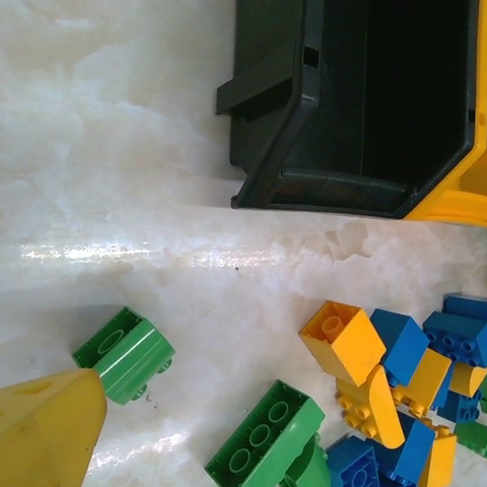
In the frame, the green lego located at <128, 350> relative to the yellow brick located at <340, 335> is on the left.
Pushing the blue brick located at <401, 334> to the green lego located at <128, 350> moves it, in depth from the camera, closer
Moving the blue brick located at <401, 334> over to the green lego located at <128, 350> requires a horizontal shift in the frame to the left.
